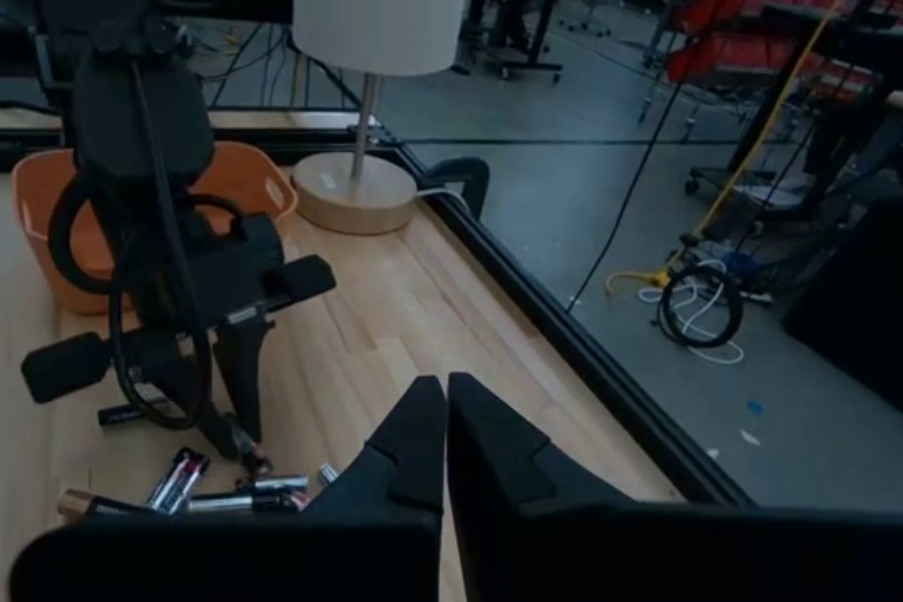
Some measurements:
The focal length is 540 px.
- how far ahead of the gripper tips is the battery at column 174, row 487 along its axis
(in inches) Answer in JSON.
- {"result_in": 6.3}
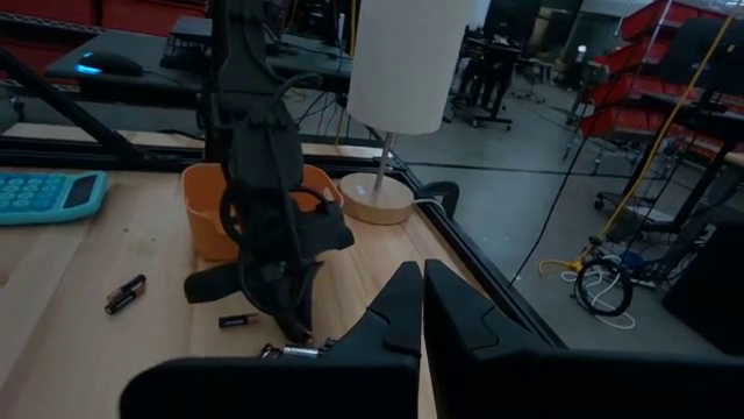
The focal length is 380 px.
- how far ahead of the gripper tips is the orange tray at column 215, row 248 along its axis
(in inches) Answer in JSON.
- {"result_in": 12.9}
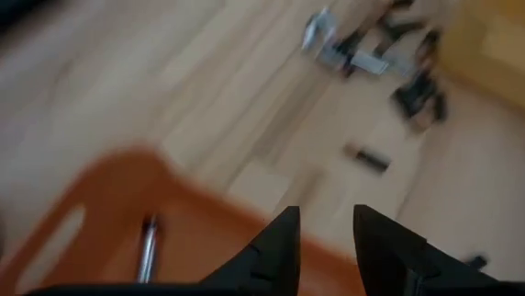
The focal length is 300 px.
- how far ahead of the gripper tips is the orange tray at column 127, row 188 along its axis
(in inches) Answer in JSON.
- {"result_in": 3.0}
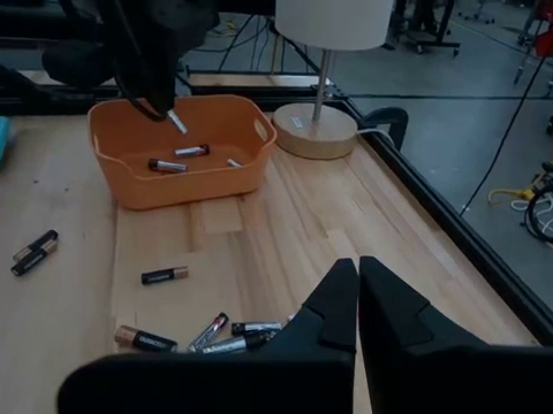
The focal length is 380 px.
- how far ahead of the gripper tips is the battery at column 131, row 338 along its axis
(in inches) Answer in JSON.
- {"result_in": 5.8}
